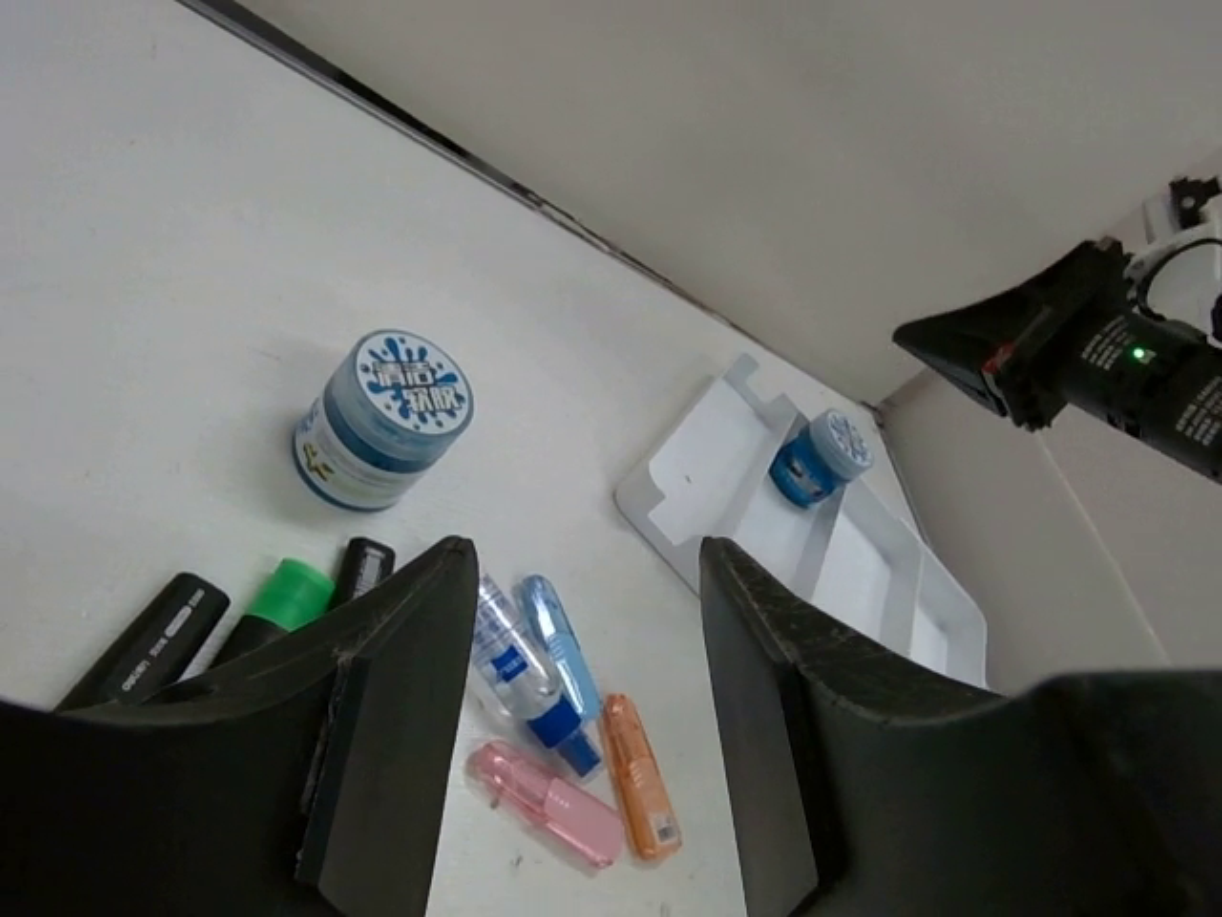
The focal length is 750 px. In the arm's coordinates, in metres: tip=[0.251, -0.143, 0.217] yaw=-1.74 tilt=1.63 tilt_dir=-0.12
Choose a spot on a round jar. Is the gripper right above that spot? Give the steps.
Round jar: at (396, 402)
Spot straight below the gripper: (236, 826)
Error right in the image ≈ -0.008 m, after correcting for the viewing angle (in raw pixels, the point is right of the landing spot)
Error up in the image ≈ 0.164 m
Image right, in the arm's axes = (cos(yaw), sin(yaw)) = (cos(-1.74), sin(-1.74)) = (-0.168, -0.986)
Image up, in the arm's axes = (-sin(yaw), cos(yaw)) = (0.986, -0.168)
Move = error right × image right + error up × image up = -0.008 × (-0.168, -0.986) + 0.164 × (0.986, -0.168) = (0.163, -0.020) m
New position = tip + move = (0.251, -0.143) + (0.163, -0.020) = (0.414, -0.163) m
Length of the move = √(0.163² + (-0.020)²) = 0.164 m
Lined up (within 0.02 m)? 0.164 ≥ 0.02, so no
